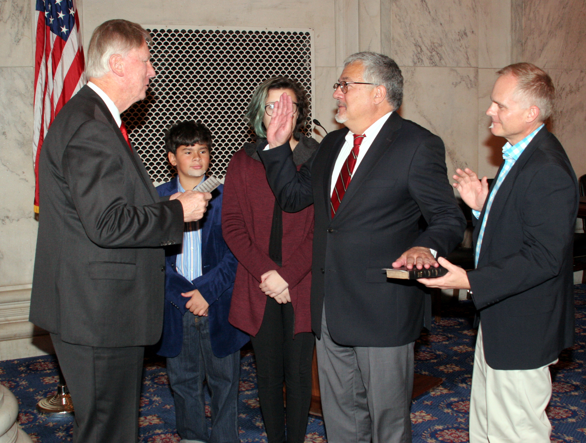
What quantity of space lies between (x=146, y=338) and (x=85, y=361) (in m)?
0.24

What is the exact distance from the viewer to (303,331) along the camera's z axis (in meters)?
2.60

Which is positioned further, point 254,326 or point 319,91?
point 319,91

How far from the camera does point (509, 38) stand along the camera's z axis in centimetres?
567

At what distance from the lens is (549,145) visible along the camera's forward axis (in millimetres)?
2113

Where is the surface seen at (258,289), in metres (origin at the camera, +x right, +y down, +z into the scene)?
(-0.17, 0.34, 2.66)

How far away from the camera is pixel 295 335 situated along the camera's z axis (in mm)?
2625

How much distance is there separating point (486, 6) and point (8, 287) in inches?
207

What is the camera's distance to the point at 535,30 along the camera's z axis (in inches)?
225

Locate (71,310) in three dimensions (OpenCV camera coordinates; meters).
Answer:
(-0.82, 0.33, 1.98)

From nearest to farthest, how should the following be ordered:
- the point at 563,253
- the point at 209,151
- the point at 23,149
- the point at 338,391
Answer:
the point at 563,253
the point at 338,391
the point at 209,151
the point at 23,149

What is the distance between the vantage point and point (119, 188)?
6.49ft

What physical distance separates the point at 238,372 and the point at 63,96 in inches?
92.3

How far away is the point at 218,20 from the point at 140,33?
9.27 feet

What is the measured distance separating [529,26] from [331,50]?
2257 millimetres

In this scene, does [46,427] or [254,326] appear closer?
[254,326]

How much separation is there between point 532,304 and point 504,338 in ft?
0.57

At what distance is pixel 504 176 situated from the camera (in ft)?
7.27

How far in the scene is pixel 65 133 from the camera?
194 cm

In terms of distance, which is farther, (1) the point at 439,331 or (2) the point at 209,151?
(1) the point at 439,331

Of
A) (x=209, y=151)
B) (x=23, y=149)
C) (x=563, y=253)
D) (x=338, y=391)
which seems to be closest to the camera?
(x=563, y=253)

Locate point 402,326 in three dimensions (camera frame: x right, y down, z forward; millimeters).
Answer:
(457, 441, 2242)

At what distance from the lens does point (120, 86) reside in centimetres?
214
